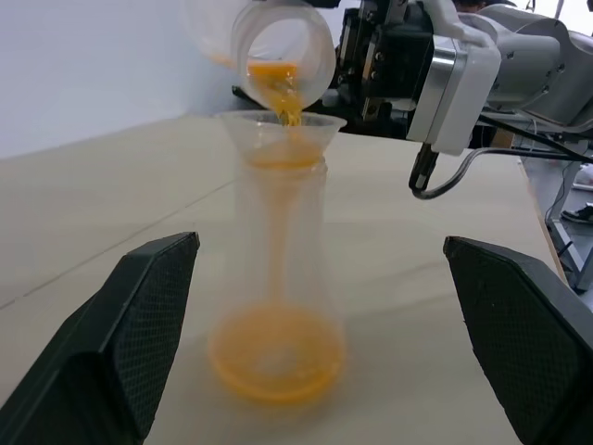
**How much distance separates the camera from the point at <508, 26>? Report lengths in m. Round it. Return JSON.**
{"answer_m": 0.23}

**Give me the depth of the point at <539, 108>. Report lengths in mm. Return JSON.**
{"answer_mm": 246}

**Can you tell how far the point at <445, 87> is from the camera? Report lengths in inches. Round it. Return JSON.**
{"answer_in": 7}

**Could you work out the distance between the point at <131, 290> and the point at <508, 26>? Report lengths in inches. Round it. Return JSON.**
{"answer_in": 11}

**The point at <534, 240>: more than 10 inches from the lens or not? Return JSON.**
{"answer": true}

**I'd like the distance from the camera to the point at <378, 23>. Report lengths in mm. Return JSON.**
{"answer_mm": 176}

